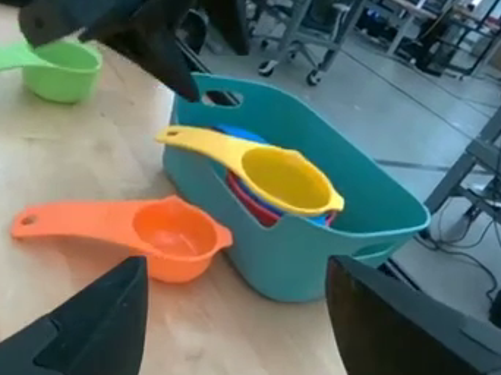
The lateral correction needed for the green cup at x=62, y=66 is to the left.
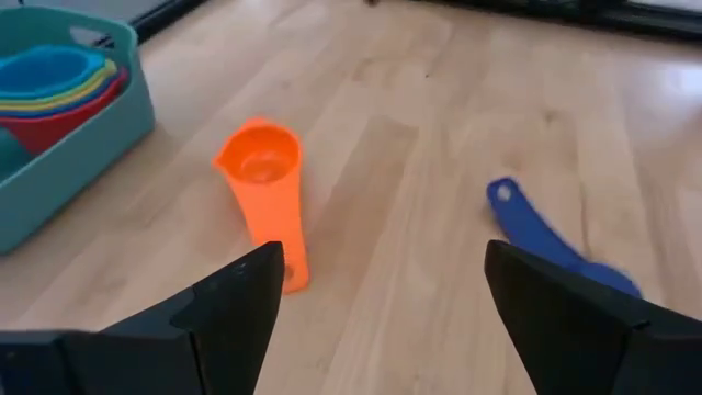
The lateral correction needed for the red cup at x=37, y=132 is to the left.
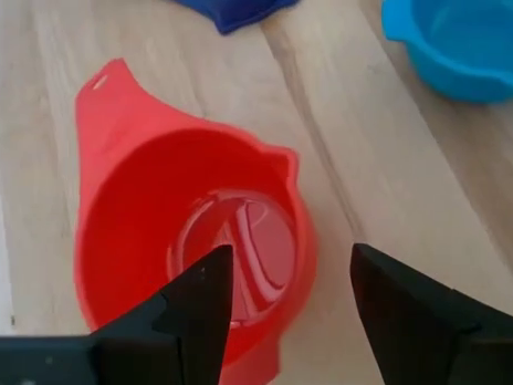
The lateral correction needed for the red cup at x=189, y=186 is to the left.
